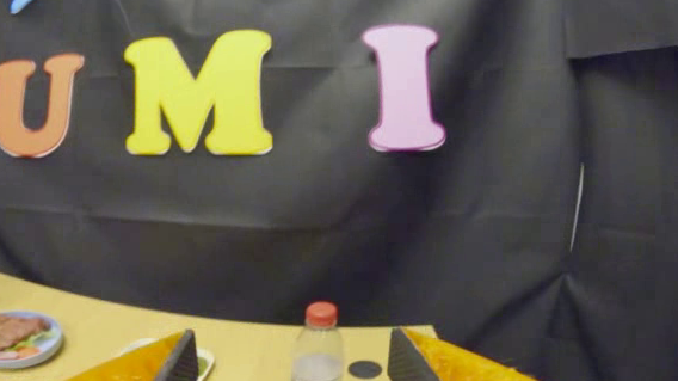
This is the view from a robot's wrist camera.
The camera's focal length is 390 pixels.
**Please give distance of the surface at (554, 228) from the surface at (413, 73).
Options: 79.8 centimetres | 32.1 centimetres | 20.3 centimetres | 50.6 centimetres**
50.6 centimetres

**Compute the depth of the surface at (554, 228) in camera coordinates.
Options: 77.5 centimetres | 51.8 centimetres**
77.5 centimetres

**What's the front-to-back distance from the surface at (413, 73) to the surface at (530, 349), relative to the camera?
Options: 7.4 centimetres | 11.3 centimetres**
11.3 centimetres

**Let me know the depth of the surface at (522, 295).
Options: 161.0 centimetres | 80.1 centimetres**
80.1 centimetres

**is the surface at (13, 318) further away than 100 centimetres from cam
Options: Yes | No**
No

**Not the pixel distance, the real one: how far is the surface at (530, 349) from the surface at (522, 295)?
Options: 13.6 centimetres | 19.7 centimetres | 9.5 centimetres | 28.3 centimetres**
19.7 centimetres

